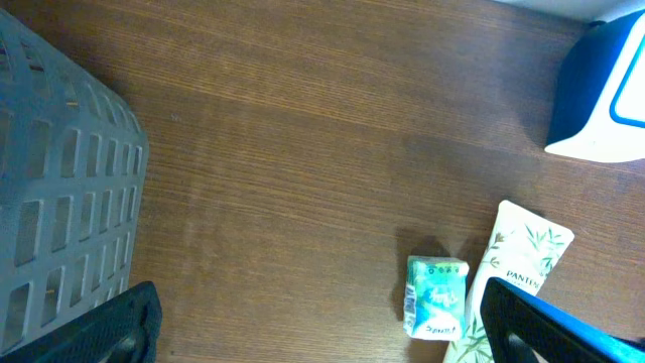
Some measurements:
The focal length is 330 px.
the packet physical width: 2.1 inches
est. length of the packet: 3.0 inches
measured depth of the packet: 11.7 inches
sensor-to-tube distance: 12.2 inches
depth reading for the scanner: 10.7 inches
